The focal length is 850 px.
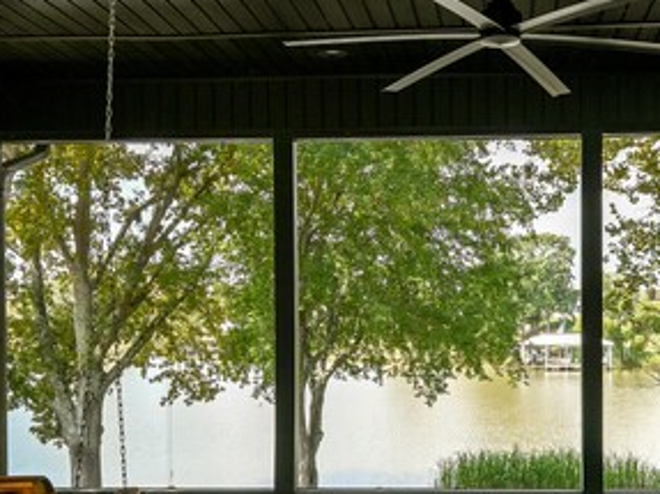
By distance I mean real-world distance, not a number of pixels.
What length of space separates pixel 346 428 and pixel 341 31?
9.80 ft

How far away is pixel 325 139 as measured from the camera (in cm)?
672

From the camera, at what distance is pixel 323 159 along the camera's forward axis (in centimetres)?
691

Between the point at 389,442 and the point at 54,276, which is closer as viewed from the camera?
the point at 389,442

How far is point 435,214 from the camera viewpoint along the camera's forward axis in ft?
22.2

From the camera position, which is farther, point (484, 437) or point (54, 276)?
point (54, 276)

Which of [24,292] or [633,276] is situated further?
[24,292]

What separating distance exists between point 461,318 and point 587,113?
6.02ft

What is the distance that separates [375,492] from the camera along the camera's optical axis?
6.44 metres

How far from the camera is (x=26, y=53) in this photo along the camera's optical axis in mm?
6485

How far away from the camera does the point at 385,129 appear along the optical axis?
659 centimetres

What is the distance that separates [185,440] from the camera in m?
7.00

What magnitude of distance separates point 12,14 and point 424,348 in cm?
354

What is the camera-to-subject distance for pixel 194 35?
19.2ft

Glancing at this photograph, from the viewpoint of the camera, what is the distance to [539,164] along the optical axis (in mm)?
6499

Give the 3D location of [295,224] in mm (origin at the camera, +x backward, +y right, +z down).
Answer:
(-6797, -250, -168)

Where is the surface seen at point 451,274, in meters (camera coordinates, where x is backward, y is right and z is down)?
(-6.70, 0.97, 0.22)

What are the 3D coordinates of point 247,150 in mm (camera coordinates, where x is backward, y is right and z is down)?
(-7236, -647, -773)

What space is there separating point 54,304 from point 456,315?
351 centimetres

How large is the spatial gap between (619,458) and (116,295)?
449 centimetres

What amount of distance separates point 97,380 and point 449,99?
12.8 ft
